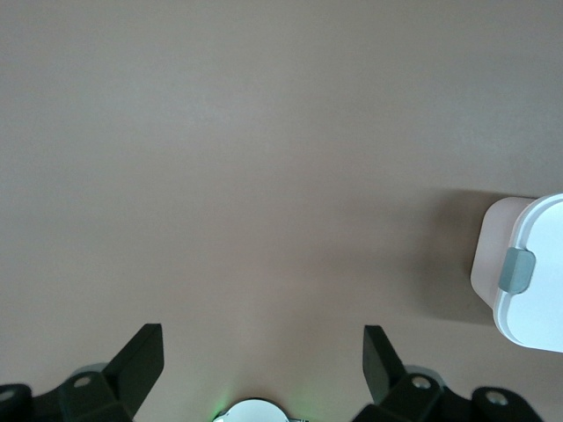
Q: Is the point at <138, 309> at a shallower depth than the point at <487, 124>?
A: No.
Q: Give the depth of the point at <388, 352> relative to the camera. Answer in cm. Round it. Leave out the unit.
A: 12
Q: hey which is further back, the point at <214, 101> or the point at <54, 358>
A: point at <54, 358>
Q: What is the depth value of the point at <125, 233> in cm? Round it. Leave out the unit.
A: 67
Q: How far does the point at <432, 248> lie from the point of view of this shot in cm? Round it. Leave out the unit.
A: 65
